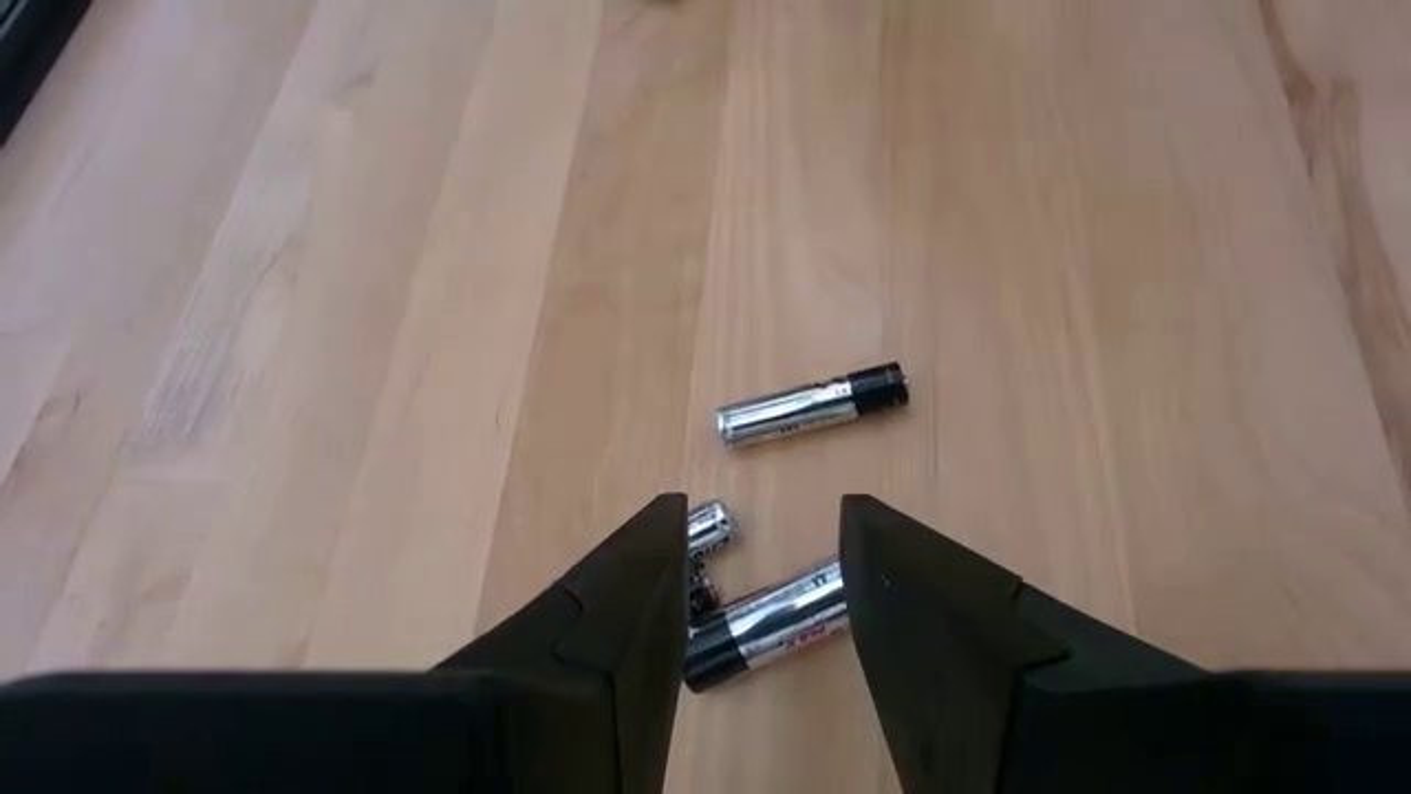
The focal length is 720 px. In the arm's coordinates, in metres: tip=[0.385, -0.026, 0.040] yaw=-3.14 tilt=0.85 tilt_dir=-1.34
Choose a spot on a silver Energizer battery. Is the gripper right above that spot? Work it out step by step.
Silver Energizer battery: pixel (781, 618)
Where the gripper would land: (812, 586)
Gap right in the image ≈ -0.007 m
Gap up in the image ≈ -0.007 m
Image right, in the arm's axes = (cos(yaw), sin(yaw)) = (cos(-3.14), sin(-3.14)) = (-1.000, -0.002)
Image up, in the arm's axes = (-sin(yaw), cos(yaw)) = (0.002, -1.000)
Move = gap right × image right + gap up × image up = -0.007 × (-1.000, -0.002) + (-0.007) × (0.002, -1.000) = (0.007, 0.007) m
Goal = tip + move = (0.385, -0.026) + (0.007, 0.007) = (0.392, -0.019) m
Length of the move = √(0.007² + 0.007²) = 0.010 m
Lined up (within 0.02 m)? 0.010 < 0.02, so yes
